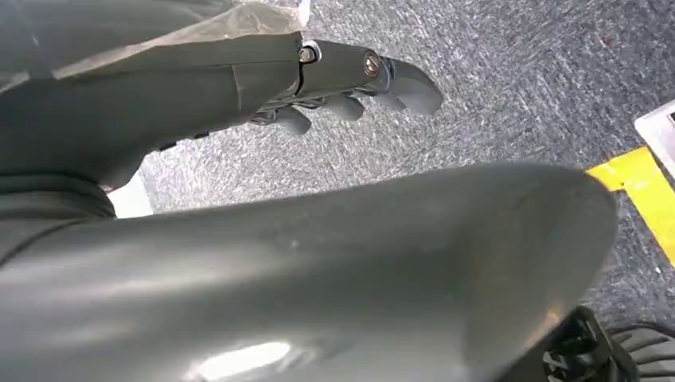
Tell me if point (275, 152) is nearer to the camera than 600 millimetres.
No

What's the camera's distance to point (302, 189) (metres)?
0.907 metres

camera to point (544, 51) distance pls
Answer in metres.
0.505 metres

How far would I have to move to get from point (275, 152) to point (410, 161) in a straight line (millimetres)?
421 millimetres

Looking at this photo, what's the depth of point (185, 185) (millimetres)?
1340 millimetres

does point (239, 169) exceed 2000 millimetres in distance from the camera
No

